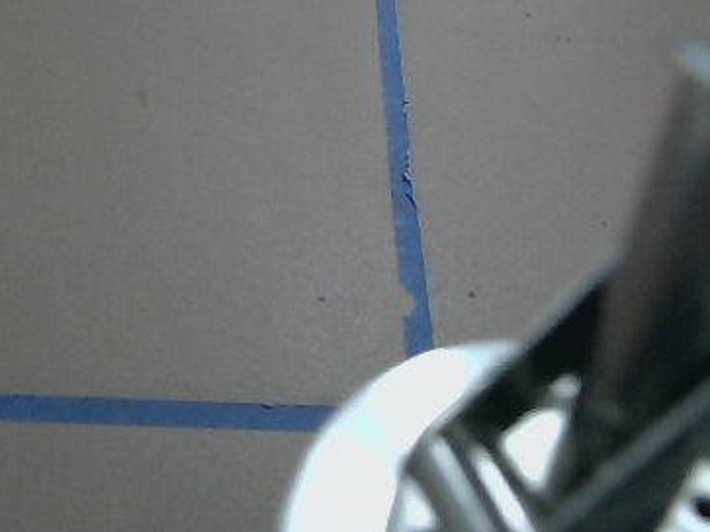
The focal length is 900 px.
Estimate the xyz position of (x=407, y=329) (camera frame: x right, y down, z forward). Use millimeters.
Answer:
(18, 22, 315)

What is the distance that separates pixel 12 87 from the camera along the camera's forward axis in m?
0.393

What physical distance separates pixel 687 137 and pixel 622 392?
4.3 centimetres

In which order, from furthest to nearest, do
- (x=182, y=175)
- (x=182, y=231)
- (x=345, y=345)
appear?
(x=182, y=175) > (x=182, y=231) > (x=345, y=345)

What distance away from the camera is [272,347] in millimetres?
302

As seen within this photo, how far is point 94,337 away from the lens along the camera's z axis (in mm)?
298

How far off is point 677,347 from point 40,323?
220 millimetres

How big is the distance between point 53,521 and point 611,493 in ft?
0.543

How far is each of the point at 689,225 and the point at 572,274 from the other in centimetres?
20.7

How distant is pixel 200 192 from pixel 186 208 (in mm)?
11

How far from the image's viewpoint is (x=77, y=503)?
0.830 ft

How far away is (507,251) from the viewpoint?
0.350 metres

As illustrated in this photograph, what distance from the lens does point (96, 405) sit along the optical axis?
0.911 feet

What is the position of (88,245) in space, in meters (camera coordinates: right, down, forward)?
(-0.097, -0.007, 0.328)

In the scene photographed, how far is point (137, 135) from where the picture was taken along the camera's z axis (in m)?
0.377

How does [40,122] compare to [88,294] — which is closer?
[88,294]

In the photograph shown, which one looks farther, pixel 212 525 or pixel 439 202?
pixel 439 202

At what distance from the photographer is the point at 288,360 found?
0.299m

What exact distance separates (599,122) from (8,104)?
0.262 m

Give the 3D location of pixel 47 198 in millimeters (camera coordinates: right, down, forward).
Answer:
(-118, -26, 344)

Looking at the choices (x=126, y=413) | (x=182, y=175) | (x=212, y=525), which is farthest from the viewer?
(x=182, y=175)

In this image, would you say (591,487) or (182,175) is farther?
(182,175)

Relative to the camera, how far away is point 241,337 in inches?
11.99
